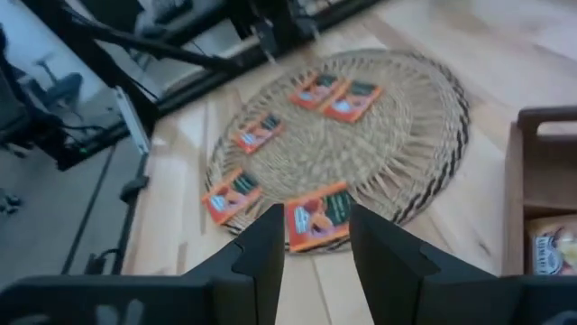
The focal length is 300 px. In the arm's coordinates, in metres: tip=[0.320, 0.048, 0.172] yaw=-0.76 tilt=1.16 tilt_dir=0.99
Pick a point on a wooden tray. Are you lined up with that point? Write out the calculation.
Wooden tray: at (542, 153)
Going straight down, the gripper lands: below the picture
Gap right in the picture ≈ 0.162 m
Gap up in the picture ≈ 0.124 m
Picture right, in the arm's axes = (cos(yaw), sin(yaw)) = (cos(-0.76), sin(-0.76)) = (0.725, -0.689)
Picture up, in the arm's axes = (-sin(yaw), cos(yaw)) = (0.689, 0.725)
Move = gap right × picture right + gap up × picture up = 0.162 × (0.725, -0.689) + 0.124 × (0.689, 0.725) = (0.203, -0.022) m
New position = tip + move = (0.320, 0.048) + (0.203, -0.022) = (0.523, 0.026) m
Distance to move = √(0.203² + (-0.022)²) = 0.204 m
Lined up (within 0.02 m)? 0.204 ≥ 0.02, so no
